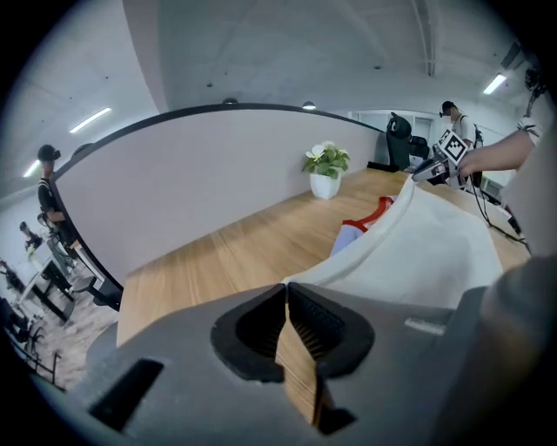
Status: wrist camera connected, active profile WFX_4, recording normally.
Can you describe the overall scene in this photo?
A gripper with black jaws faces a wooden table holding white fabric, a red-edged item and a potted plant with pale flowers. A pale divider runs behind the table, and an arm reaches in from the right near a device with a black-and-white square marker. Several people are in the room beyond.
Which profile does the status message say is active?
The active profile is WFX_4.
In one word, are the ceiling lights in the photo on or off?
On
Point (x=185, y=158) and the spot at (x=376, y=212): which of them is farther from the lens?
the spot at (x=376, y=212)
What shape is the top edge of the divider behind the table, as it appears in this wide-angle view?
A curved arc
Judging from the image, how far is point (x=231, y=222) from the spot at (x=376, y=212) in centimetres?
32.7 centimeters
